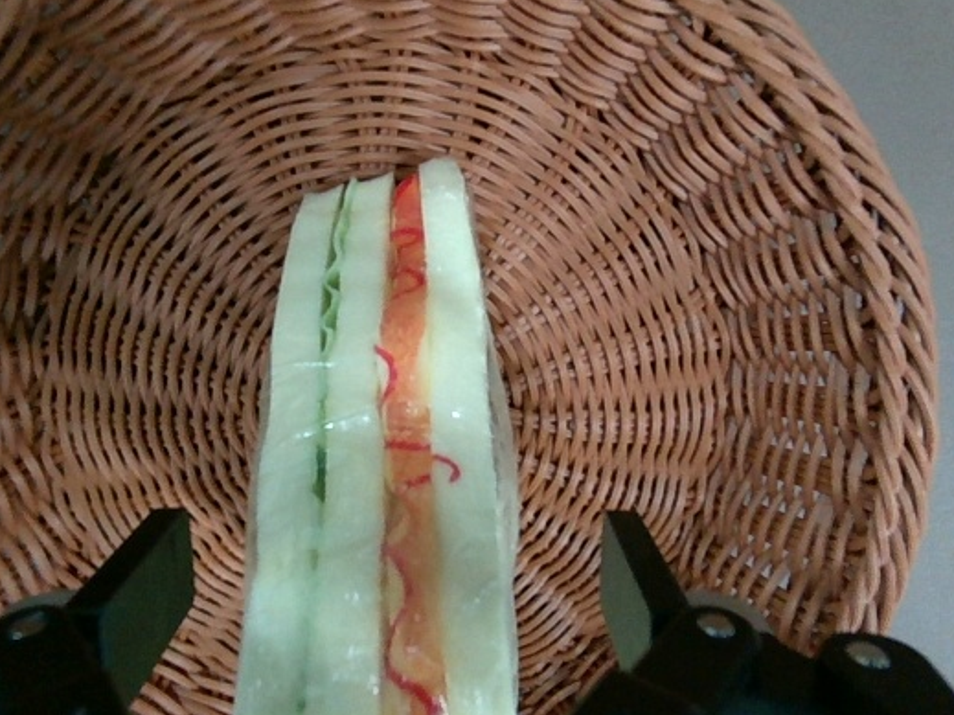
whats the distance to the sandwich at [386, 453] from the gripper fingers 3cm.
